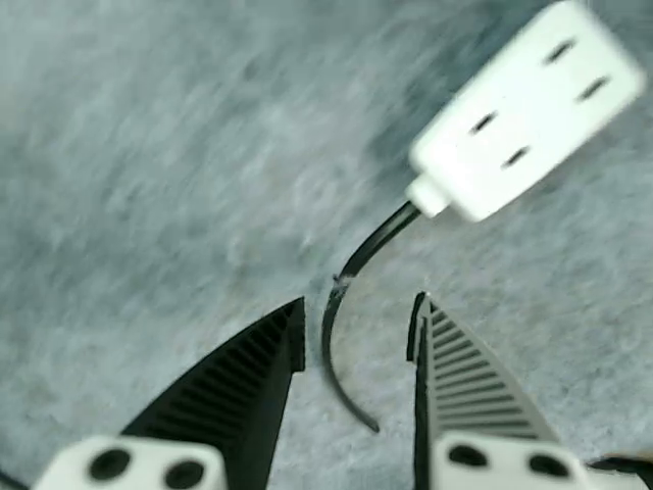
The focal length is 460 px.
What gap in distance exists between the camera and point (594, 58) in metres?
0.110

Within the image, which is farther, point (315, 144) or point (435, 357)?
point (315, 144)

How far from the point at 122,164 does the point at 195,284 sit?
44mm

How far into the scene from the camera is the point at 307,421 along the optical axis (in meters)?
0.193

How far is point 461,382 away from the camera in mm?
93

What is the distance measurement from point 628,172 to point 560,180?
20 millimetres

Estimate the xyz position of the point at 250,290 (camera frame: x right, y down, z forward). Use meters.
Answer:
(-0.023, 0.017, 0.155)

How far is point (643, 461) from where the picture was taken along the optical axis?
0.228 m

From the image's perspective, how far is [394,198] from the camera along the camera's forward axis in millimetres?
139

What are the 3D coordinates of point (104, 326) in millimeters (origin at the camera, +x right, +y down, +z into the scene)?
(-74, 30, 162)

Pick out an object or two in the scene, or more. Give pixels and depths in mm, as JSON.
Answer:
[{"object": "white rectangular outlet socket block", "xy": [520, 113], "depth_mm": 115}]

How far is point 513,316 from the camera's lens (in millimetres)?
169

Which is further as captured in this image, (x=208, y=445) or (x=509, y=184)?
(x=509, y=184)

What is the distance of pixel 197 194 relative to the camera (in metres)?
0.136

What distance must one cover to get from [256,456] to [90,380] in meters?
0.113

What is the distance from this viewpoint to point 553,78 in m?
0.112

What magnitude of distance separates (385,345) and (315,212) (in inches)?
2.45

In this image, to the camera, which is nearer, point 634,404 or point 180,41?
point 180,41
